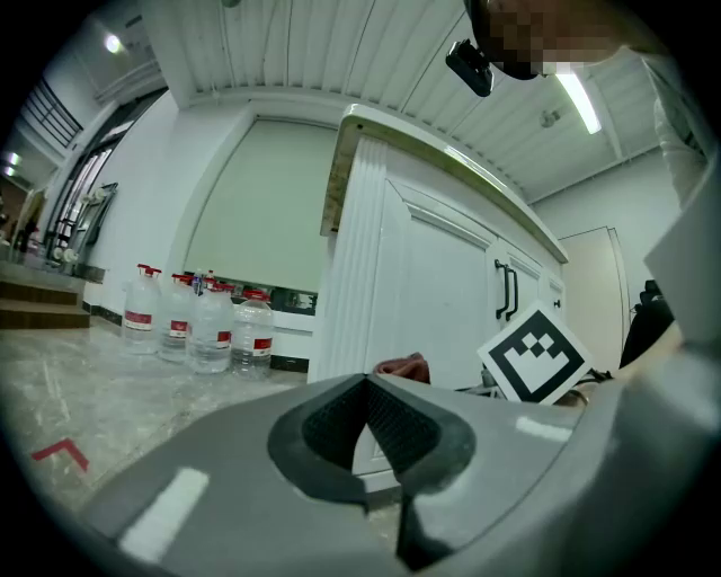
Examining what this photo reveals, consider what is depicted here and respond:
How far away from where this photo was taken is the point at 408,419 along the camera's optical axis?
0.066 m

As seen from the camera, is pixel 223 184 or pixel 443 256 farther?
pixel 223 184

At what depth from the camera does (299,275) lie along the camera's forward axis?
133.3 centimetres

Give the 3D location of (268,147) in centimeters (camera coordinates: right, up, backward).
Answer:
(-99.6, 153.8, -137.7)

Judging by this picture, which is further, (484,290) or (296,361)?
(296,361)

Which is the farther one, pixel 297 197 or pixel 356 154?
pixel 297 197

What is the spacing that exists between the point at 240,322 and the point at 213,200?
1.292 m

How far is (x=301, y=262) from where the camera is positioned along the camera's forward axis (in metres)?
1.349

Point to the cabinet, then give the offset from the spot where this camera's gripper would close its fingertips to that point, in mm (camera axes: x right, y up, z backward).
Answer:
(428, 294), offset (92, 46, -131)

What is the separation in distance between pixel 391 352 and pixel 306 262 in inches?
50.81

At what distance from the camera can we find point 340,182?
1.197 feet

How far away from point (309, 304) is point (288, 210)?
86.3 centimetres

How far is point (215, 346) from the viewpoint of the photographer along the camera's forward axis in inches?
28.74

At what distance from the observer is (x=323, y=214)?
0.514 meters

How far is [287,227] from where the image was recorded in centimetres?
135.1

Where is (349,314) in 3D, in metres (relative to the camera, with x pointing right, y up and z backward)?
(-0.013, -0.030, -0.197)

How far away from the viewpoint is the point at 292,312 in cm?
131.2

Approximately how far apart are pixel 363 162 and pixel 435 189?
0.453 feet
